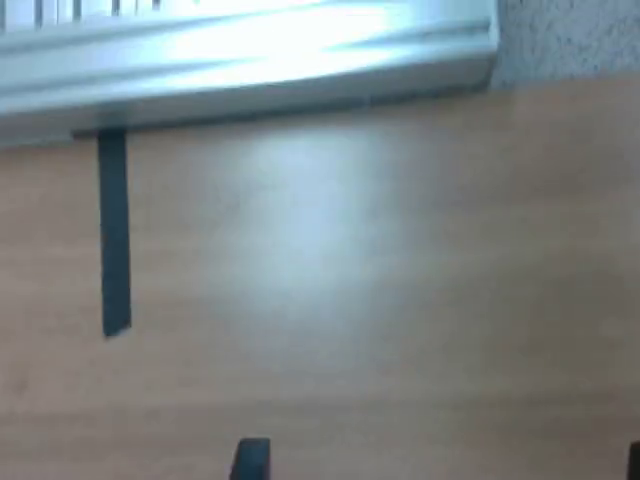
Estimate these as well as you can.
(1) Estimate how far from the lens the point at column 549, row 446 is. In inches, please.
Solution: 16
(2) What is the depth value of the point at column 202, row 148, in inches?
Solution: 19
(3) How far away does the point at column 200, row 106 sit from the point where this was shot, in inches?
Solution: 17
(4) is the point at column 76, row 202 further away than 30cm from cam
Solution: yep
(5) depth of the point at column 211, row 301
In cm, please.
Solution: 46
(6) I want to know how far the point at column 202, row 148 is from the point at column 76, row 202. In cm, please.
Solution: 11
